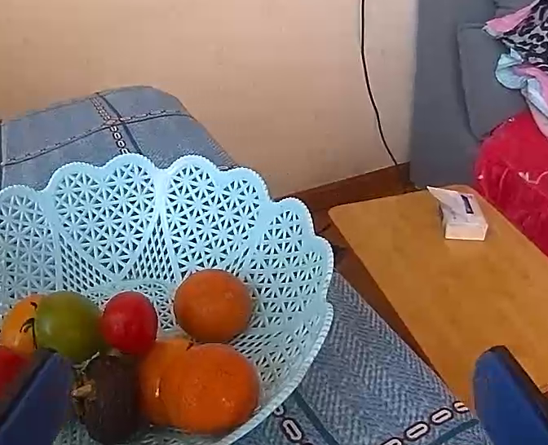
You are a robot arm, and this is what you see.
(1) distance from camera to the dark avocado @ (109, 398)?
[a] 18.4 centimetres
[b] 80.2 centimetres
[c] 38.4 centimetres
[d] 167.3 centimetres
Solution: [a]
(2) Depth to the small white box @ (457, 213), please.
[a] 176.5 centimetres
[b] 100.9 centimetres
Solution: [b]
(3) How far from the camera would you say the light blue lattice basket @ (127, 209) is?
[a] 49.1 centimetres
[b] 77.8 centimetres
[c] 19.5 centimetres
[d] 31.0 centimetres
Solution: [d]
